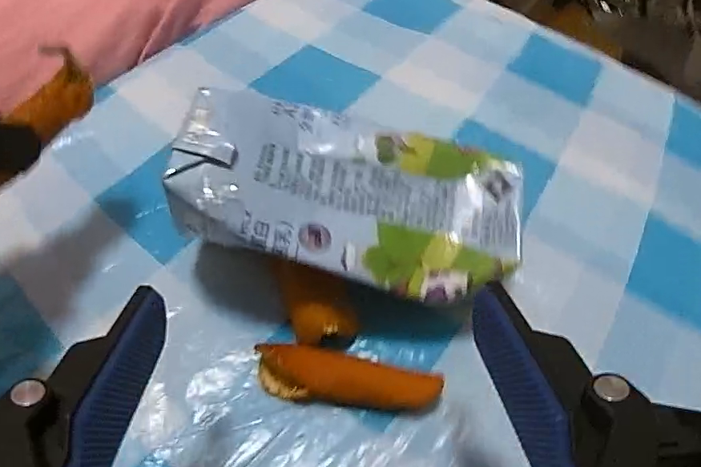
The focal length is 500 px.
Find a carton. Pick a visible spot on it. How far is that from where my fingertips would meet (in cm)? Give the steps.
Where the fingertips would meet: at (323, 303), depth ~ 12.9 cm
Carton: at (352, 203), depth ~ 17.7 cm
Ahead = object depth - fingertip depth = 17.7 - 12.9 = 4.8 cm
Right of the fingertips ~ 1.1 cm
Down from the fingertips ~ -2.3 cm
Distance = sqrt(ahead**2 + right**2 + down**2) = sqrt(4.8**2 + 1.1**2 + (-2.3)**2) = 5.4 cm
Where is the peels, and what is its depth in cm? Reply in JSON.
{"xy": [348, 380], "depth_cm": 15.7}
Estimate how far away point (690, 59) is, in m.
0.68
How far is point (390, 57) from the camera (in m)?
0.31
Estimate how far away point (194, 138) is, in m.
0.17
